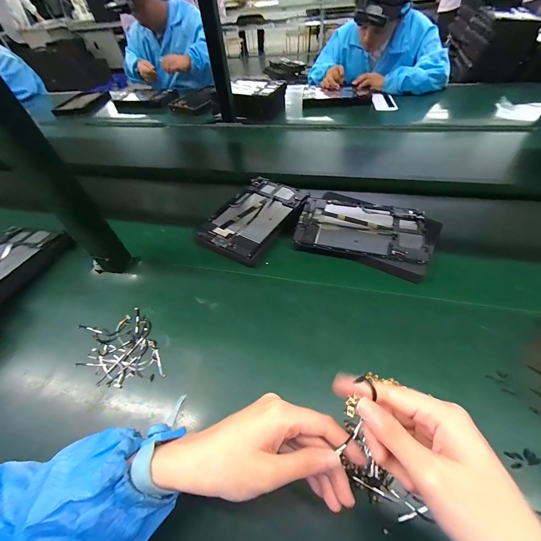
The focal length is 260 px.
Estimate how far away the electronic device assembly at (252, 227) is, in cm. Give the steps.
Opposite edges: (196, 241), (309, 194)
Physical span ≈ 27.0 cm
Apparent span = √((309 − 196)² + (241 − 194)²) = 122 px
Depth = focal length × physical span / apparent span = 260 × 27.0 / 122 = 57.5 cm
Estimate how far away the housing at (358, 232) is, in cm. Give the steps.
Opposite edges: (300, 214), (433, 252)
Physical span ≈ 27.5 cm
Apparent span = √((433 − 300)² + (252 − 214)²) = 138 px
Depth = focal length × physical span / apparent span = 260 × 27.5 / 138 = 51.8 cm
